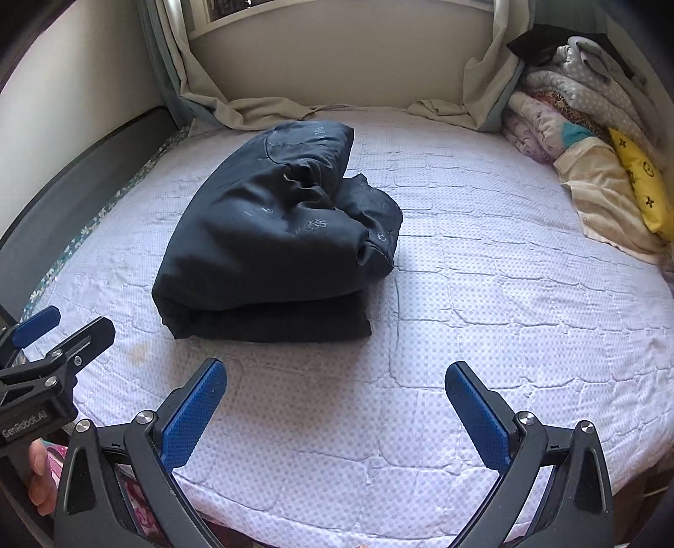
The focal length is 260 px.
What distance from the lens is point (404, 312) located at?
0.261 meters

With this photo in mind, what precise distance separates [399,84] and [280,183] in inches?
36.03

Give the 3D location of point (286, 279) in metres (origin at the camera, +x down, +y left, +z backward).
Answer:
(-0.006, 0.034, -0.190)

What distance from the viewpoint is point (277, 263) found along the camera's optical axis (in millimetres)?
185

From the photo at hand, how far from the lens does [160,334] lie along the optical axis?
0.275 metres

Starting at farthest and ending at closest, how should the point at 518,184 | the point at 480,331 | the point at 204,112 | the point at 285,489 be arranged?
the point at 204,112 → the point at 518,184 → the point at 480,331 → the point at 285,489

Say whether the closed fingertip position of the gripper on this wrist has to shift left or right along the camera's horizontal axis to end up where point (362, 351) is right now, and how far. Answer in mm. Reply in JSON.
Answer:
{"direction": "right", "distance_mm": 28}

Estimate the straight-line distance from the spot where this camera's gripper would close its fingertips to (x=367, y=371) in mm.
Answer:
111

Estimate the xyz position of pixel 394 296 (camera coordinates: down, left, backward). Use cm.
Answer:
(1.0, -6.7, -27.5)

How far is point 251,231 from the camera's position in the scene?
0.188 metres

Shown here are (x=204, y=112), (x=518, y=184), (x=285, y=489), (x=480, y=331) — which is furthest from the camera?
(x=204, y=112)

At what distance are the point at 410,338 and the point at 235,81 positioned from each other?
118.6 cm

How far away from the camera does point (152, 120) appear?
0.853m

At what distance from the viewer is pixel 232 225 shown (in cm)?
19.5

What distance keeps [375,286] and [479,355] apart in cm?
13.7

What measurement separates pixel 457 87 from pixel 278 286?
34.19 inches

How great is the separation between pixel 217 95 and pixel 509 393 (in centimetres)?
119.4

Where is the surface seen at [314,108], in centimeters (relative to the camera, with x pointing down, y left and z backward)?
(-57.5, 5.9, -69.3)

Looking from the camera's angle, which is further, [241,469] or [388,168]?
[388,168]

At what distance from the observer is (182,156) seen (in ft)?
2.357

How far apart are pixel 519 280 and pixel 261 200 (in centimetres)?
30.9

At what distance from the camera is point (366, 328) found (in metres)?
0.242

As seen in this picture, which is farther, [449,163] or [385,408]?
[449,163]

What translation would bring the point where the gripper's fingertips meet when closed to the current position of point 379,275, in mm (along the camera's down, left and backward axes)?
(-45, -34, -60)

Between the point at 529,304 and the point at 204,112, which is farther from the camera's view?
the point at 204,112

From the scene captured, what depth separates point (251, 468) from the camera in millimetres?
179

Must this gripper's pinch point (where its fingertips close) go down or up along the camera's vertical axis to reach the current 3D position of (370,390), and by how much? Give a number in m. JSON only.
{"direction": "down", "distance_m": 0.056}
